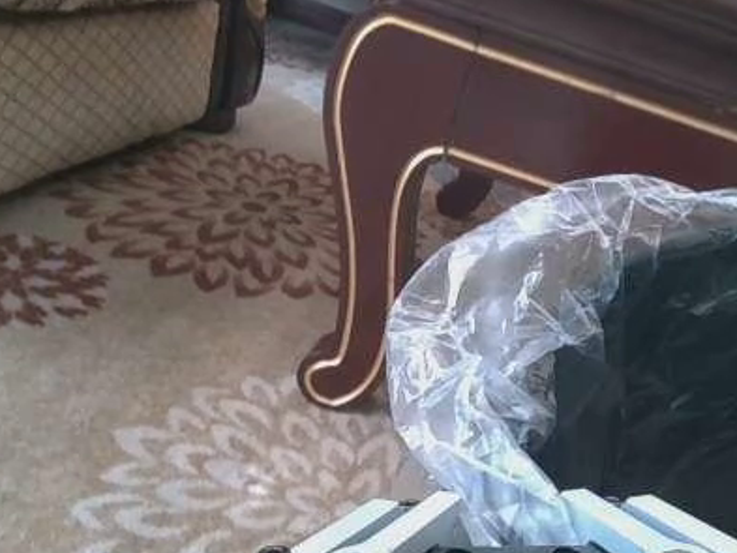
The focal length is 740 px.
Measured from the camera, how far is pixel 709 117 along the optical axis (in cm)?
58.5

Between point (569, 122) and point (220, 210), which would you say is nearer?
point (569, 122)

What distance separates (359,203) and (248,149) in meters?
0.805

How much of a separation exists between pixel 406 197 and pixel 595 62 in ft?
0.680

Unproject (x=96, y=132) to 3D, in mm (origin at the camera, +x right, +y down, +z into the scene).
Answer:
(-383, -204, 1115)

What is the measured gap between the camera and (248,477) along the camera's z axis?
27.16 inches

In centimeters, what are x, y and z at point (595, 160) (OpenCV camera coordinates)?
(19.6, -10.1, 62.8)

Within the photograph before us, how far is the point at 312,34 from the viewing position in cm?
264.7

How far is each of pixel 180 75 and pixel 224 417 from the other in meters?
0.722

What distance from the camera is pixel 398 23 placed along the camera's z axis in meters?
0.635

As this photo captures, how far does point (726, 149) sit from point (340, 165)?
1.119ft

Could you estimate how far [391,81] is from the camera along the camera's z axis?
65.6 centimetres

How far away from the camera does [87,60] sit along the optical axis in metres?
1.029

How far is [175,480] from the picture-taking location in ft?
2.194

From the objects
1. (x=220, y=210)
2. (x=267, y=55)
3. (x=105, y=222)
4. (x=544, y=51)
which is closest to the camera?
(x=544, y=51)

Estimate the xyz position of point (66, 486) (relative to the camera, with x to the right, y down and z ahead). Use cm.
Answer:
(-24.9, 17.6, 63.8)

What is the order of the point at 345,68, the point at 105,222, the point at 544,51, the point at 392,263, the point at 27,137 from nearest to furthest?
the point at 544,51 < the point at 345,68 < the point at 392,263 < the point at 27,137 < the point at 105,222

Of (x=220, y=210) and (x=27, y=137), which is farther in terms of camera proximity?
(x=220, y=210)

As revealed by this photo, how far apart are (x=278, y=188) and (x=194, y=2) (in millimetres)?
320

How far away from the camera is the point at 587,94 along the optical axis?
609 mm

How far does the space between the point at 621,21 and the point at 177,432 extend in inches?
21.21

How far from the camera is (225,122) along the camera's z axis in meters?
1.492

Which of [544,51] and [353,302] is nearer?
[544,51]
